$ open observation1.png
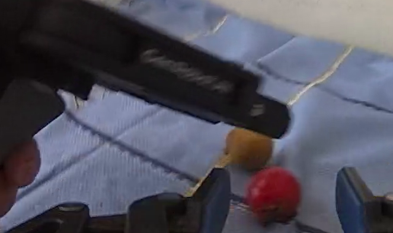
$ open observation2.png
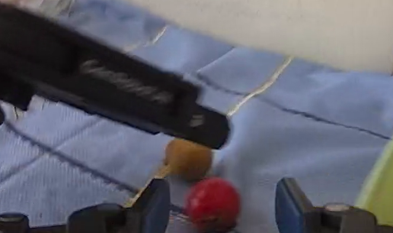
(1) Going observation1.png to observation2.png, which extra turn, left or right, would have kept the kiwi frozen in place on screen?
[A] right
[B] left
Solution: [B] left
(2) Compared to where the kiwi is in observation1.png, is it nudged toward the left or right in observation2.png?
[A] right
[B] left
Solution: [B] left
